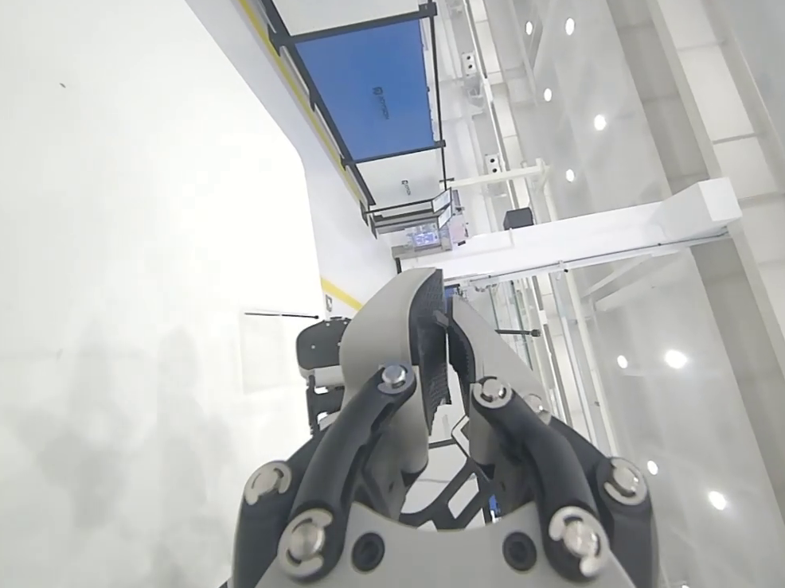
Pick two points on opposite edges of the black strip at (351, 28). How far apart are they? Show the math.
Real span ≈ 93.6 cm
Opposite edges: (285, 45), (435, 8)
Apparent span = √((435 - 285)² + (45 - 8)²) = 154 px
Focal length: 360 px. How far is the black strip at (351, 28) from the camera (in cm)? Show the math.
Depth = focal length × real span / apparent span = 360 × 93.6 / 154 = 218.8 cm
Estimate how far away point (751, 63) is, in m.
2.922
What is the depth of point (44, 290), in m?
0.202
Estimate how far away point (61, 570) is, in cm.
18.0
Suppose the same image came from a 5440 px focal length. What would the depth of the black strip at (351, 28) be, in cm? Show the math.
Depth = focal length × real span / apparent span = 5440 × 93.6 / 154 = 3306.4 cm
